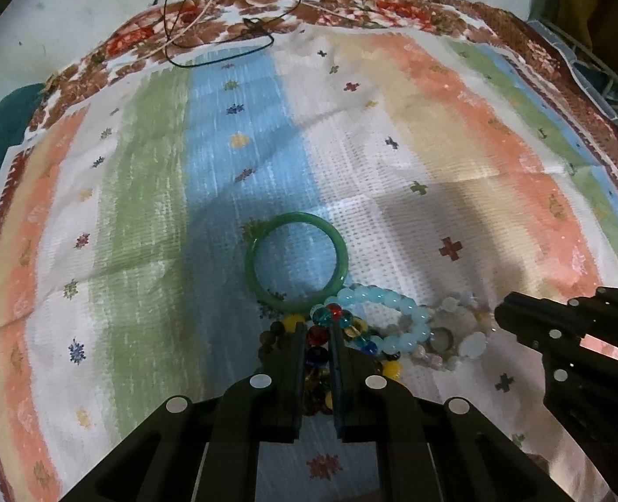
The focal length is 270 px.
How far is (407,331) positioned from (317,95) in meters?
0.271

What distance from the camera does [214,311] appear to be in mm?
179

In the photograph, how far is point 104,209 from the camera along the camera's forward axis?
0.220 metres

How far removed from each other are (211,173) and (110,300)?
14.5 cm

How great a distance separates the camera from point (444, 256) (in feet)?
0.623

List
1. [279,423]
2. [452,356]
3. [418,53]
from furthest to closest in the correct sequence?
[418,53] → [452,356] → [279,423]

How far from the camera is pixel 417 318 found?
0.170m

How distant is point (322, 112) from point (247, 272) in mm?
191

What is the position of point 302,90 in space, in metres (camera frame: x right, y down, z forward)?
(-0.009, -0.196, 0.287)

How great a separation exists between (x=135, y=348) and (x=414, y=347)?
20.3cm

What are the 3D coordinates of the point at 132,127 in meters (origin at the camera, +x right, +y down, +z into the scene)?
(-0.234, -0.167, 0.274)

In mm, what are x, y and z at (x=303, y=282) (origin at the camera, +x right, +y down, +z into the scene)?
(-4, 22, 187)

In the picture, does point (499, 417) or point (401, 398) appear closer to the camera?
point (401, 398)

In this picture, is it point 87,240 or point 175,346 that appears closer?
point 175,346

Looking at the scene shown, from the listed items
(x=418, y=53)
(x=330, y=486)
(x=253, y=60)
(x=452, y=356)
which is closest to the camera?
(x=330, y=486)

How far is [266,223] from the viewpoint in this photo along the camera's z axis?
0.204 m

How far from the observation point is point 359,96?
27.4 centimetres

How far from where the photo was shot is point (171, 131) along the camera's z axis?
263 mm

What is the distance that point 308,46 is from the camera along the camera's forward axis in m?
0.343

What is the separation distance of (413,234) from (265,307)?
0.124 metres

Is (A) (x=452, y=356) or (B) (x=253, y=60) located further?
(B) (x=253, y=60)

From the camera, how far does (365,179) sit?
220mm

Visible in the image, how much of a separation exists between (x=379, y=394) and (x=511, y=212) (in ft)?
0.790
